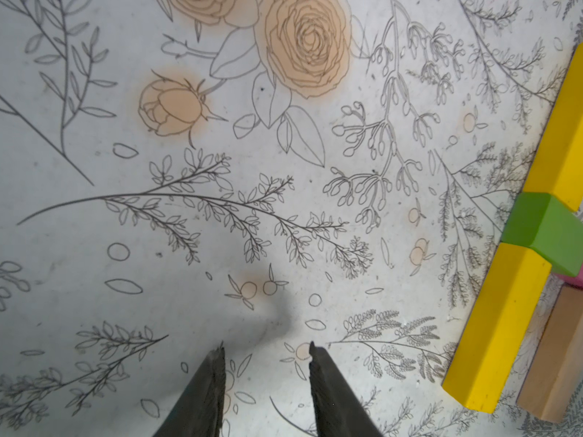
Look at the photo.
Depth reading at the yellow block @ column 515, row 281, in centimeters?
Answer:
13.6 cm
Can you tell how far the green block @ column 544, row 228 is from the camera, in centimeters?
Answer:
13.6 cm
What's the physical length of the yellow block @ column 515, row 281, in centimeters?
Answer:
8.9 cm
